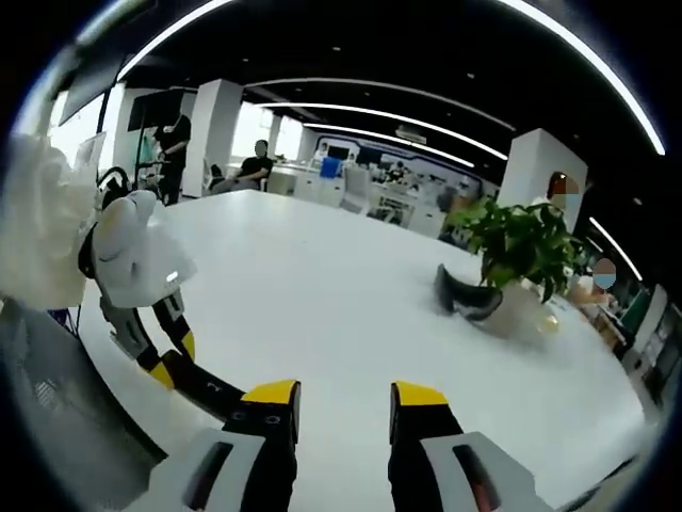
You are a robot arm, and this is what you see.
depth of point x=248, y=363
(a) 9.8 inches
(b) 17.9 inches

a

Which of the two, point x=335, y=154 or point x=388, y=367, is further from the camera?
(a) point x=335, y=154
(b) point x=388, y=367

a

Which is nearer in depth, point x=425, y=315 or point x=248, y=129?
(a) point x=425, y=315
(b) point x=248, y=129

a

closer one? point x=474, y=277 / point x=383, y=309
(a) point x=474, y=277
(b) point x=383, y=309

b

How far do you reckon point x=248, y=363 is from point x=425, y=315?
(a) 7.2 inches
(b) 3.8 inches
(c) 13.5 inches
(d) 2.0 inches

c

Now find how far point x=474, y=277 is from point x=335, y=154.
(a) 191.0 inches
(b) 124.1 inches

a

